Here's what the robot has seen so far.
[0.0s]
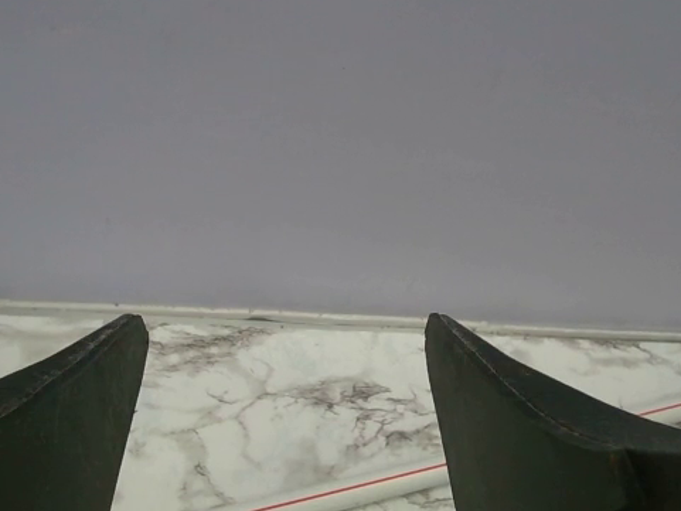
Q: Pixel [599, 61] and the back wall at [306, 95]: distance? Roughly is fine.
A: 21 centimeters
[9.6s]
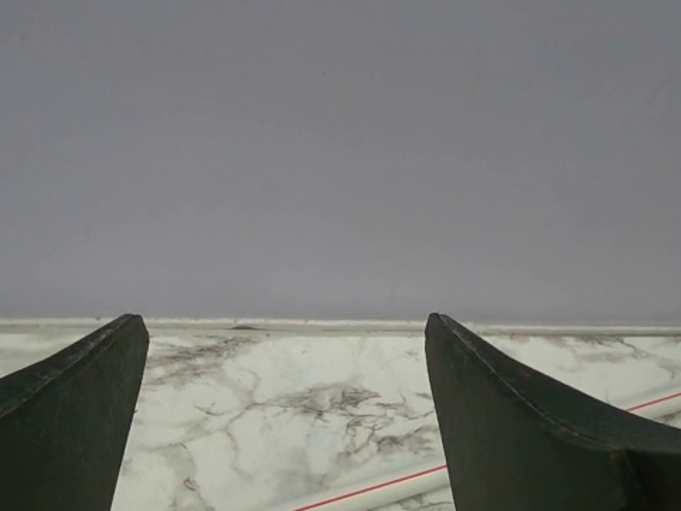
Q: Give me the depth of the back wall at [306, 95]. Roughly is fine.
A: 40 centimeters
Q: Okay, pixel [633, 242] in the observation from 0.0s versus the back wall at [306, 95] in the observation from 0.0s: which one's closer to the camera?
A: The back wall at [306, 95] in the observation from 0.0s
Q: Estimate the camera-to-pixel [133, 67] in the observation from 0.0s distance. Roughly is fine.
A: 38 centimeters
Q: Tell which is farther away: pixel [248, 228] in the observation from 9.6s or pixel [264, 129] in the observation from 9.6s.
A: Pixel [248, 228] in the observation from 9.6s
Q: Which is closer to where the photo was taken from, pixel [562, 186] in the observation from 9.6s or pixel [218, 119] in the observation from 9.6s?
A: Pixel [218, 119] in the observation from 9.6s
